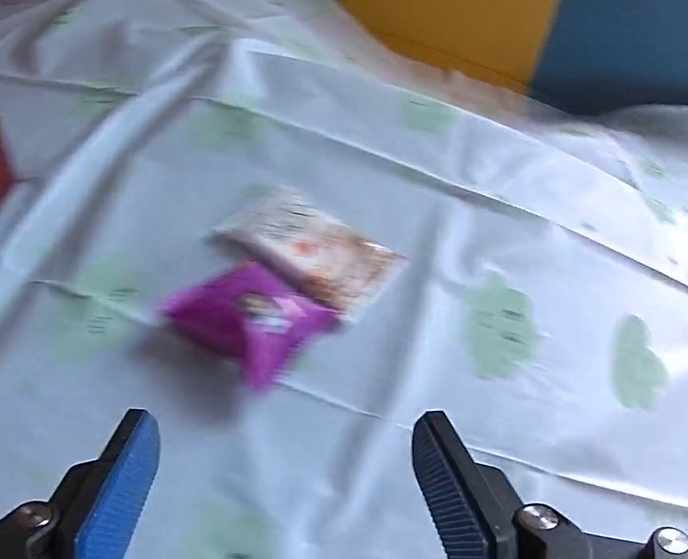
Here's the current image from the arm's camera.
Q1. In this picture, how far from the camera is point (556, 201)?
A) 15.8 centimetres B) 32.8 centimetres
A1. B

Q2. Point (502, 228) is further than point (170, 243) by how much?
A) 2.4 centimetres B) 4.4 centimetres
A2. B

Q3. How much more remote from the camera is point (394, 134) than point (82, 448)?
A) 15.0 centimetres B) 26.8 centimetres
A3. A

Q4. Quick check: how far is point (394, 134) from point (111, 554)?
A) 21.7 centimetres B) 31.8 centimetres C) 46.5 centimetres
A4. B

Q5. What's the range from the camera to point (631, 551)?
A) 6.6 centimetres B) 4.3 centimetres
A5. A

